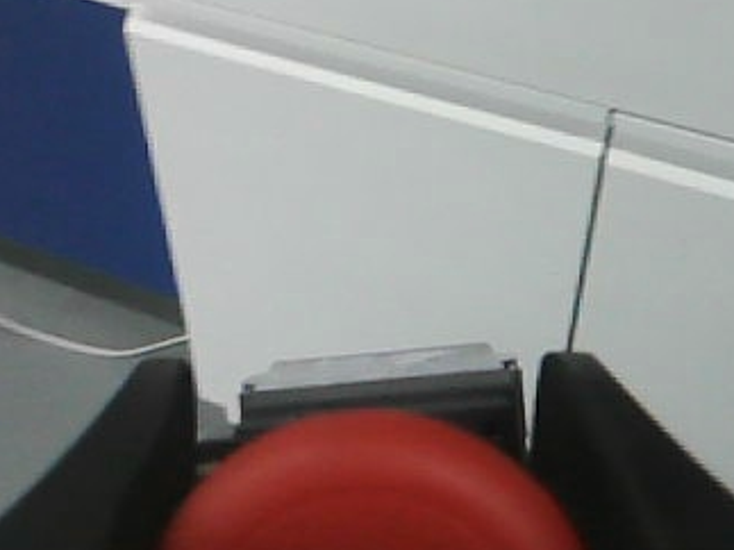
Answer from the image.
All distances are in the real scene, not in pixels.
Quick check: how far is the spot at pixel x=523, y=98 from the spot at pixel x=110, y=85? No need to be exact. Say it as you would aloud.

fifty centimetres

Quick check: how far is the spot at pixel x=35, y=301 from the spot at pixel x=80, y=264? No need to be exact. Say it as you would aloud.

fifteen centimetres

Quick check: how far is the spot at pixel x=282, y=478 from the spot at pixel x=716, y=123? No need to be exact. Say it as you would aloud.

sixty-one centimetres

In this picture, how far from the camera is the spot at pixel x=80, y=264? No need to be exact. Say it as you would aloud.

one hundred thirty-three centimetres

